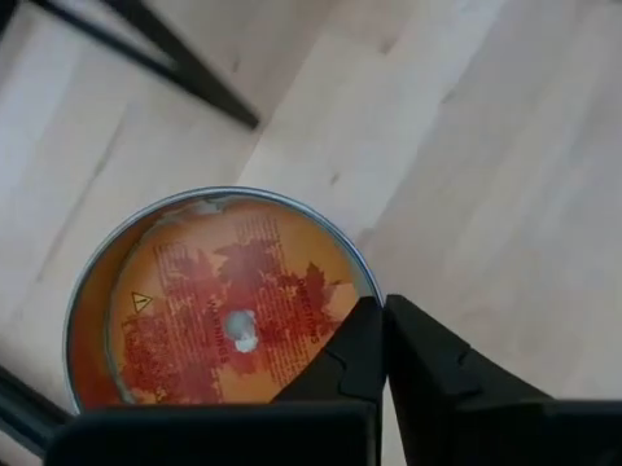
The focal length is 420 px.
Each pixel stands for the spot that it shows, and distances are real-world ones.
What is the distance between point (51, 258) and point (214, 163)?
0.433 feet

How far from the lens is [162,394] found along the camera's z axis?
0.129m

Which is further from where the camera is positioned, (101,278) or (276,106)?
(276,106)

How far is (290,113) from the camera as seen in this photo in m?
0.276

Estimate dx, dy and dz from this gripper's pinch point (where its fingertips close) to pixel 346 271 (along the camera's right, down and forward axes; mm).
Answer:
(-6, -9, 15)

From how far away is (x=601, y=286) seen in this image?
23.8 cm

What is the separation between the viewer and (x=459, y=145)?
10.11 inches

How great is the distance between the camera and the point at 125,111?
0.970 ft

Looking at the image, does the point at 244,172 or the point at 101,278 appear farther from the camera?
the point at 244,172

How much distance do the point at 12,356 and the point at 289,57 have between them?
27.8 cm

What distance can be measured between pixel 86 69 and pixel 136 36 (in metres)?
0.043

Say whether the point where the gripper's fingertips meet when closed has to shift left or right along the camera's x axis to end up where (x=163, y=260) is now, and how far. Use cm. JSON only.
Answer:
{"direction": "left", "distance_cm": 6.2}

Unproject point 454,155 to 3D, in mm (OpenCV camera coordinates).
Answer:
(90, -48, 257)

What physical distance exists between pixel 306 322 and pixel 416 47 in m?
0.214

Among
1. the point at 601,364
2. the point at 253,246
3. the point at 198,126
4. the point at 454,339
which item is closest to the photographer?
the point at 454,339

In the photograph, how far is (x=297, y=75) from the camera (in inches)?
10.89

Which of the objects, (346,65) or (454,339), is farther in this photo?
(346,65)

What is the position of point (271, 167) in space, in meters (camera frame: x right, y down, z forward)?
(-0.025, -0.042, 0.276)

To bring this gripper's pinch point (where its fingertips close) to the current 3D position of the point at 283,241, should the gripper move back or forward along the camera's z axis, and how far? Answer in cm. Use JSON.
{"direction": "forward", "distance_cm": 1.8}

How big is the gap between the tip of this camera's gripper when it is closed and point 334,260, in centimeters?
2.2

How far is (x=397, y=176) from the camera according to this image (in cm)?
26.2

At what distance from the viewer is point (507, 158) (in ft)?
0.825

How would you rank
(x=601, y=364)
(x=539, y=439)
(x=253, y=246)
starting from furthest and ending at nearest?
(x=601, y=364)
(x=253, y=246)
(x=539, y=439)

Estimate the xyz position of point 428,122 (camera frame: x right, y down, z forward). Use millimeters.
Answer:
(74, -70, 261)

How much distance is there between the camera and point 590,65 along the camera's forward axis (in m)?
0.247

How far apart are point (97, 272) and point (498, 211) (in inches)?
8.57

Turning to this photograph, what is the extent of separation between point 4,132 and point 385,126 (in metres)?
0.269
